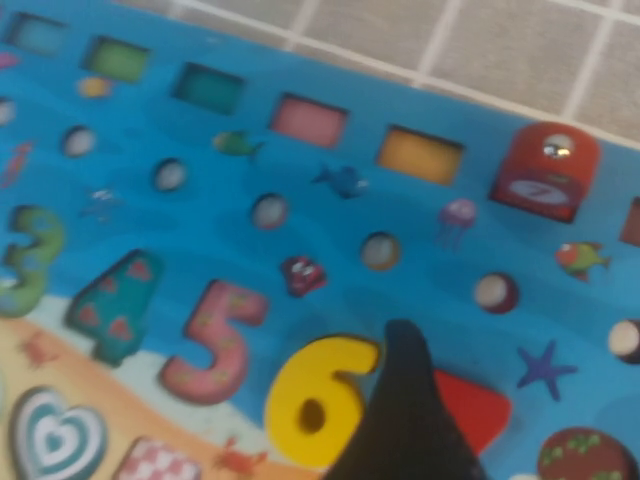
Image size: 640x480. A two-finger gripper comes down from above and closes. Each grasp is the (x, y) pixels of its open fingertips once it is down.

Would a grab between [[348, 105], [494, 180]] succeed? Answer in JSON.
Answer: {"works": false, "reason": "finger_hits_object"}

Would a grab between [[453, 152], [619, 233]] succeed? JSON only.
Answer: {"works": true}

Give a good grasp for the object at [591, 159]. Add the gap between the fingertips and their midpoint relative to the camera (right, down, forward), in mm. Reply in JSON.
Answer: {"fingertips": [[519, 237], [557, 118]], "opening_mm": 37, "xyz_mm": [65, -20, 175]}

